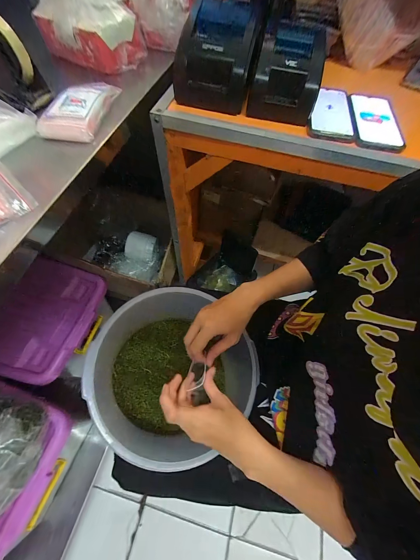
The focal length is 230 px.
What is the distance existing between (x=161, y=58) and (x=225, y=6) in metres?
0.242

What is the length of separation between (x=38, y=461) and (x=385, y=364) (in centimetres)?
71.8

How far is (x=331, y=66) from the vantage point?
50.5 centimetres

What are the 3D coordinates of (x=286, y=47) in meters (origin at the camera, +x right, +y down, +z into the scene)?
(0.131, -0.400, 0.388)

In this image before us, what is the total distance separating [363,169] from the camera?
0.384 m

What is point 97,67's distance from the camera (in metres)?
0.477

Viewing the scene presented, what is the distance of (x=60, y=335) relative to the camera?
2.322ft

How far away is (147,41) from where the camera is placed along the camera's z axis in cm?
51.6

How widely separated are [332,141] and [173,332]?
483mm

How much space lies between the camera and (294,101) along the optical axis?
38.6 cm

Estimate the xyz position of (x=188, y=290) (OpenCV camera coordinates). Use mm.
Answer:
(-40, 19, 413)

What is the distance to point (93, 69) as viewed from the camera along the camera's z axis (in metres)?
0.482

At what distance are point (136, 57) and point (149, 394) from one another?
72.6cm

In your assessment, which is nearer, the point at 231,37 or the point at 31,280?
the point at 231,37

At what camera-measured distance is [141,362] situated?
493 mm

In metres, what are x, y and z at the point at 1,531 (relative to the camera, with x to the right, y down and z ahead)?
(-0.417, 0.505, 0.452)

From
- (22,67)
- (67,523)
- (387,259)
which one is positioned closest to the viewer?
(387,259)

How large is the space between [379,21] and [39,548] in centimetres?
160.7

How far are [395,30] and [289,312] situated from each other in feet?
2.083

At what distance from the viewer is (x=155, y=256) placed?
0.841m

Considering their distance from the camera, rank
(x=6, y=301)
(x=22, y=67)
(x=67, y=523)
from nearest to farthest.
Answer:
1. (x=22, y=67)
2. (x=6, y=301)
3. (x=67, y=523)

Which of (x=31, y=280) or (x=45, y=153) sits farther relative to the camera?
(x=31, y=280)

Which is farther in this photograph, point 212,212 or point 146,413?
point 212,212
